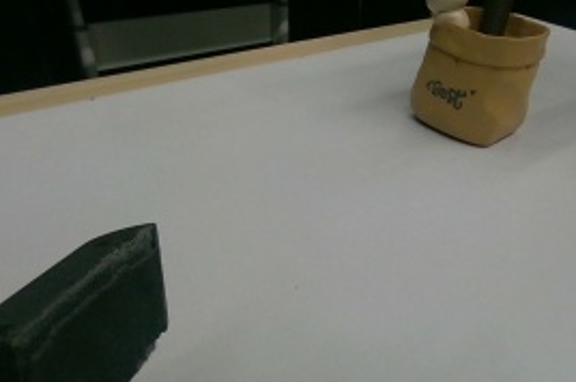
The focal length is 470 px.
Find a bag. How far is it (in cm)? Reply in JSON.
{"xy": [478, 67], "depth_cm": 30.2}
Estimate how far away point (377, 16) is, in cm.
185.3
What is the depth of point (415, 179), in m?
0.29
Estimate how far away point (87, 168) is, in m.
0.27
